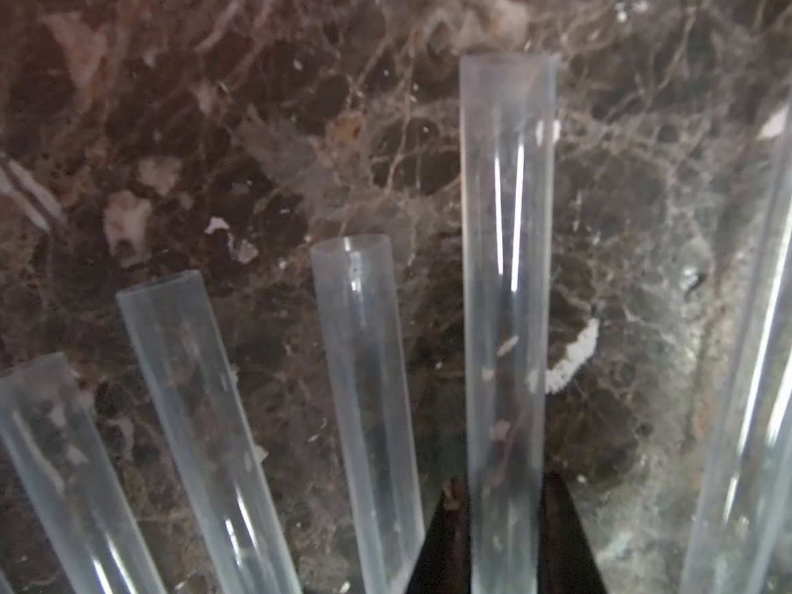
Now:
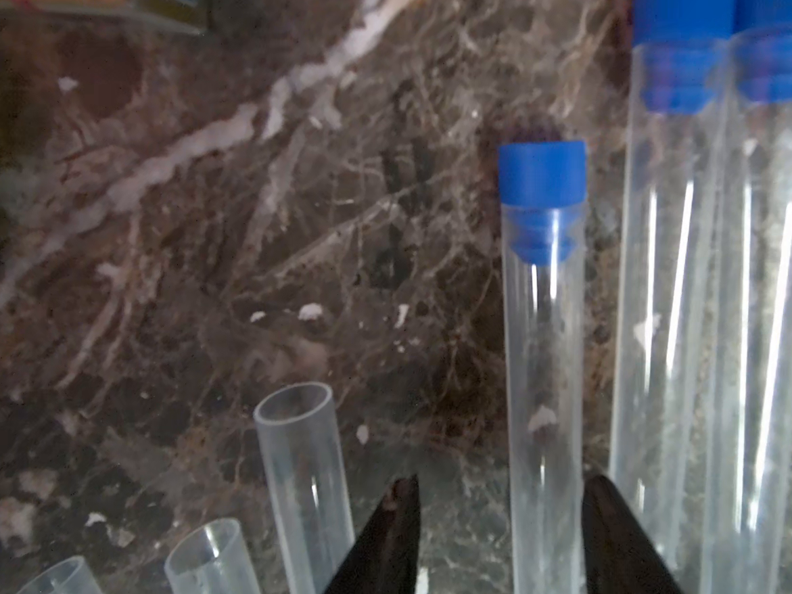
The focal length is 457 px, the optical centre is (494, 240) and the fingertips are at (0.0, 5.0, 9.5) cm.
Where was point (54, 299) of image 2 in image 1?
out of view
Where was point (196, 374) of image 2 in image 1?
[363, 39]
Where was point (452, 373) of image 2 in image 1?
[682, 53]
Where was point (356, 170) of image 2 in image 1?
out of view
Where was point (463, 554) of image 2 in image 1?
[647, 304]
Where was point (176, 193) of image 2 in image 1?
out of view
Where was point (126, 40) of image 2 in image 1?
out of view
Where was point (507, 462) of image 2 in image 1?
[728, 184]
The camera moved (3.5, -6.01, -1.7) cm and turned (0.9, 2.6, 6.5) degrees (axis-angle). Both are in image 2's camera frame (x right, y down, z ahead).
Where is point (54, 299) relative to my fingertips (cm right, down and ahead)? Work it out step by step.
Same point in image 1: out of view, so can't triangulate
Estimated depth: about 10.3 cm
Right of the camera = (x - centre x) * depth / focal length = (54 - 494) * 10.3 / 457 = -9.9 cm
Down from the camera = (y - centre y) * depth / focal length = (299 - 240) * 10.3 / 457 = 1.3 cm
Offset = (right, down, depth) - fingertips = (-9.9, 1.3, 10.3) - (0.0, 5.0, 9.5) = (-9.9, -3.7, 0.8) cm
Is that point where the fingertips would close? no
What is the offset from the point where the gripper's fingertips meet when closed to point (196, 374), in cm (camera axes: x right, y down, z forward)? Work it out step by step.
Same point in image 1: (363, 39)
Lens distortion: small
Without the rotation = (363, 39) rotated by (-0.9, -2.6, -6.5) degrees = (319, 62)
Shift in y = 62 - 374 = -312 px
Pixels from centre = 62 - 240 = -178 px
Depth = (focal length * move down - pixels from centre * move ahead) / shift = (457 * (-6.01) - (-178) * (-1.7)) / (-312) = (-2746.57 - 302.6) / (-312) = -3049.17 / (-312) = 9.8 cm
Right of the camera: about -6.4 cm
Down from the camera: about 2.7 cm
Offset = (right, down, depth) - fingertips = (-6.4, 2.7, 9.8) - (0.0, 5.0, 9.5) = (-6.4, -2.3, 0.3) cm
Is that point where the fingertips would close? no
